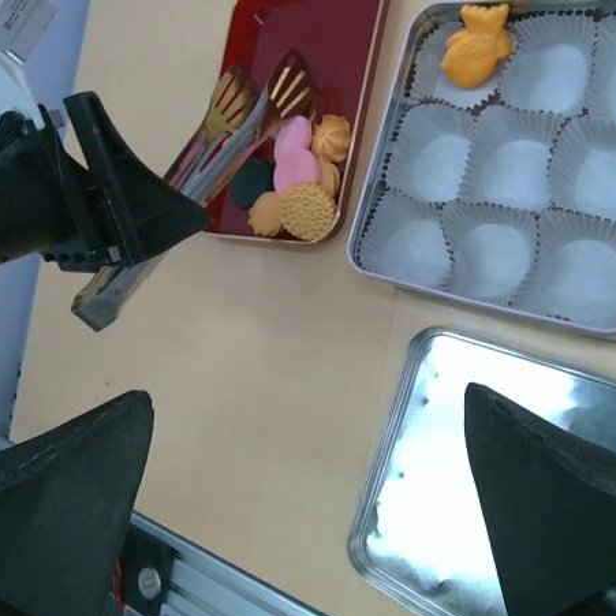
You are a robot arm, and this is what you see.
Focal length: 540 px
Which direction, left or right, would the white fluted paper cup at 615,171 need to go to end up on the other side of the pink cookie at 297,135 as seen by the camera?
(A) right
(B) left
(B) left
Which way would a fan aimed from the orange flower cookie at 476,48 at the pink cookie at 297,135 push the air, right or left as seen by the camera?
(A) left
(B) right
(A) left
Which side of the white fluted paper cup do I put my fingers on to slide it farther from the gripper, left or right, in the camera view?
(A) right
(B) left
(B) left
